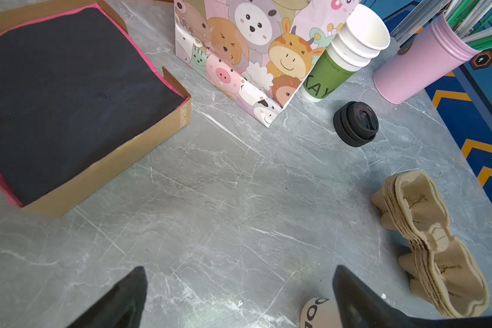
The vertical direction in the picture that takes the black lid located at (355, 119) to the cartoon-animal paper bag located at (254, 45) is up.
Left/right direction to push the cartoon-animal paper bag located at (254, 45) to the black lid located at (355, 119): right.
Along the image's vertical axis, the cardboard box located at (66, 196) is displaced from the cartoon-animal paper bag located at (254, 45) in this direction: down.
